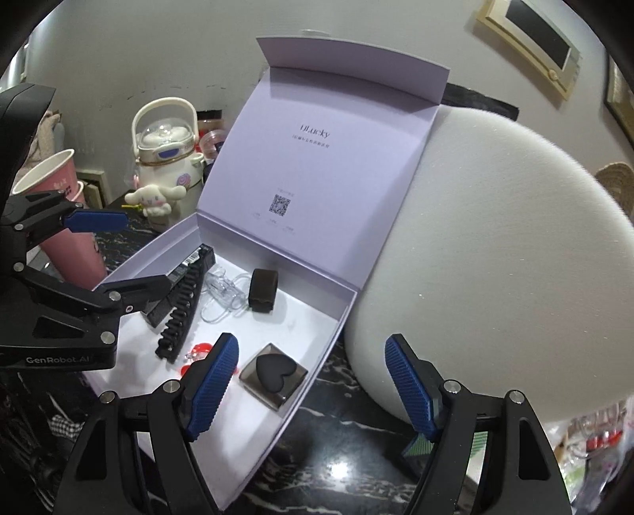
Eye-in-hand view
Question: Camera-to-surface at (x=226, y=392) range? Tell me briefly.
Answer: It's 19.5 centimeters away.

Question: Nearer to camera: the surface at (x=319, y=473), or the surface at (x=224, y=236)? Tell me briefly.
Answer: Should be the surface at (x=319, y=473).

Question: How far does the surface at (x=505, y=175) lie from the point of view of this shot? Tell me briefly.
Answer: Approximately 9.4 centimeters.

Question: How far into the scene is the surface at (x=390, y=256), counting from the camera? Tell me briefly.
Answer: Maybe 20.8 centimeters.

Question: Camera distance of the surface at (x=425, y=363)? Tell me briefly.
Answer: Depth: 8.7 centimeters.

